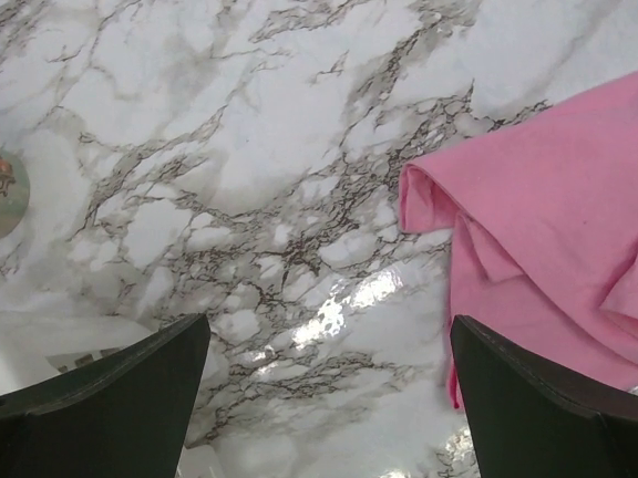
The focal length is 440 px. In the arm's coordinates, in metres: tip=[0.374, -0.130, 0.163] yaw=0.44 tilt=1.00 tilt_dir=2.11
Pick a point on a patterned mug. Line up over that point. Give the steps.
Patterned mug: pixel (8, 174)
Going straight down, the gripper lands at: (370, 323)
Gap right in the picture ≈ -0.266 m
Gap up in the picture ≈ 0.109 m
Picture right, in the arm's axes = (cos(yaw), sin(yaw)) = (cos(0.44), sin(0.44)) = (0.905, 0.426)
Picture up, in the arm's axes = (-sin(yaw), cos(yaw)) = (-0.426, 0.905)
Move = gap right · picture right + gap up · picture up = -0.266 · (0.905, 0.426) + 0.109 · (-0.426, 0.905) = (-0.287, -0.015) m
Target = tip + move = (0.374, -0.130) + (-0.287, -0.015) = (0.087, -0.145) m
Length of the move = √((-0.287)² + (-0.015)²) = 0.287 m
Lined up to begin with (within 0.02 m)? 0.287 ≥ 0.02, so no
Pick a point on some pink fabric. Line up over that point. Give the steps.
Pink fabric: pixel (569, 207)
Going straight down, the gripper lands at: (370, 323)
Gap right in the picture ≈ 0.123 m
Gap up in the picture ≈ 0.069 m
Picture right, in the arm's axes = (cos(yaw), sin(yaw)) = (cos(0.44), sin(0.44)) = (0.905, 0.426)
Picture up, in the arm's axes = (-sin(yaw), cos(yaw)) = (-0.426, 0.905)
Move = gap right · picture right + gap up · picture up = 0.123 · (0.905, 0.426) + 0.069 · (-0.426, 0.905) = (0.082, 0.115) m
Target = tip + move = (0.374, -0.130) + (0.082, 0.115) = (0.456, -0.015) m
Length of the move = √(0.082² + 0.115²) = 0.141 m
Lined up to begin with (within 0.02 m)? 0.141 ≥ 0.02, so no
